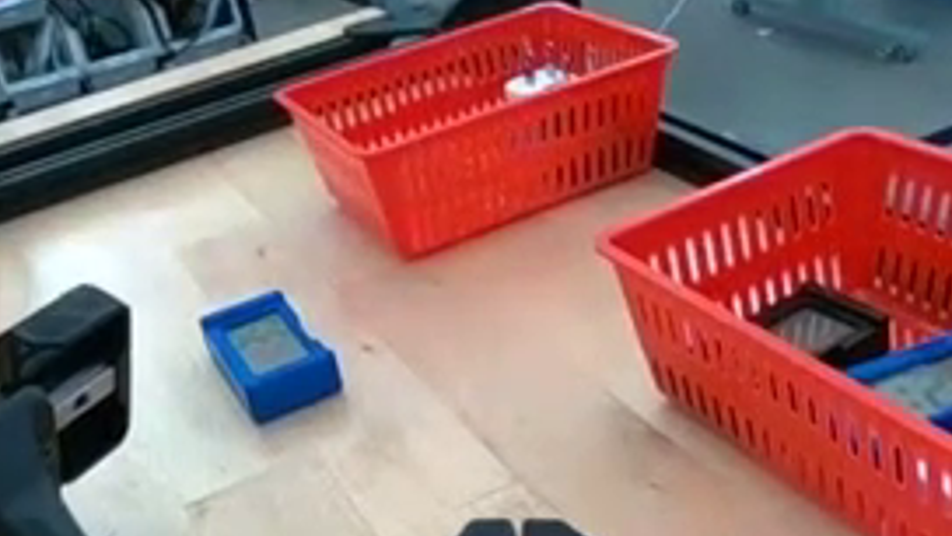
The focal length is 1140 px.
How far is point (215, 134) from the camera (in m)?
0.649
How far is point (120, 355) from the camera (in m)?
0.326
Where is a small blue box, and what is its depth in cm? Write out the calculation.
Pixel: (278, 366)
Endpoints: (223, 374), (313, 337)
Size in pixels = √((313 - 223)² + (374 - 337)²) = 97 px
Real size ≈ 3.7 cm
Distance = focal length × real size / size in pixels = 1140 × 3.7 / 97 = 43.5 cm
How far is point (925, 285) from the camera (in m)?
0.370
